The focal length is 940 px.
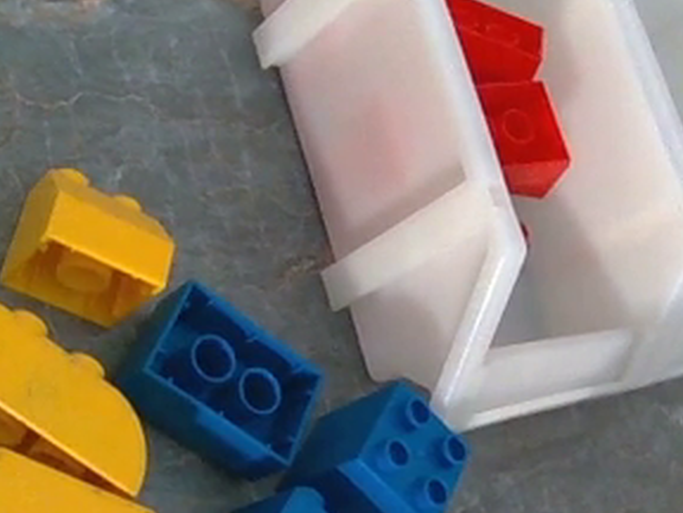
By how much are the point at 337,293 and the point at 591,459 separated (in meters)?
0.14

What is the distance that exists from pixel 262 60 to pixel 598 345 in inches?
6.04

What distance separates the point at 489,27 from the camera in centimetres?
34.6

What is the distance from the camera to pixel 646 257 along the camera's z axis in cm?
34.2

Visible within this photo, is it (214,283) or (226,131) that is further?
(226,131)

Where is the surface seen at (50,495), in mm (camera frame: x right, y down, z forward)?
(-61, 50, 197)

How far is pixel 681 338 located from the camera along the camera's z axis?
13.96 inches

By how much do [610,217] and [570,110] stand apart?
0.151 ft

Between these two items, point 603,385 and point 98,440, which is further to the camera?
point 603,385

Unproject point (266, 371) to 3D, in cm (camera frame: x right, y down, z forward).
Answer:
(-2.0, 3.2, 25.7)

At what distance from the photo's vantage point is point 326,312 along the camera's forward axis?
0.31 metres

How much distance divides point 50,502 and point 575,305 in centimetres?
23.1

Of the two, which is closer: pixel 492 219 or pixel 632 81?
pixel 492 219

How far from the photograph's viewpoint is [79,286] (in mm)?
243

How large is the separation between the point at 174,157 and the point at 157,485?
10.3 cm

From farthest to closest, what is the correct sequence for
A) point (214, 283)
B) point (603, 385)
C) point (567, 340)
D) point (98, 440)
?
point (603, 385), point (567, 340), point (214, 283), point (98, 440)

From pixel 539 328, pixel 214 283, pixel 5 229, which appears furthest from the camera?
pixel 539 328

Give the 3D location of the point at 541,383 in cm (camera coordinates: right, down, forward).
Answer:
(6.7, 4.2, 30.4)

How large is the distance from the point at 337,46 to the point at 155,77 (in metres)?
0.06

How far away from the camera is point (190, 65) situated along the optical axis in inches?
12.42

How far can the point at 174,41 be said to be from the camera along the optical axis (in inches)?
12.41

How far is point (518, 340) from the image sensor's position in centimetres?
36.2

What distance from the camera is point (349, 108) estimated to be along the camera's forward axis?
31.1cm
